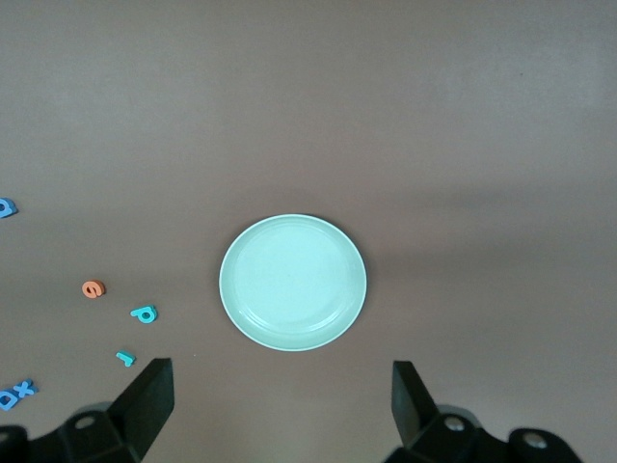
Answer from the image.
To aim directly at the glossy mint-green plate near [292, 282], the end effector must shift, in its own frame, down.
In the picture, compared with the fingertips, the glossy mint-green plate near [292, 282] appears higher.
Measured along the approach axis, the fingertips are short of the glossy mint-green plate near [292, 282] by 35.7cm.
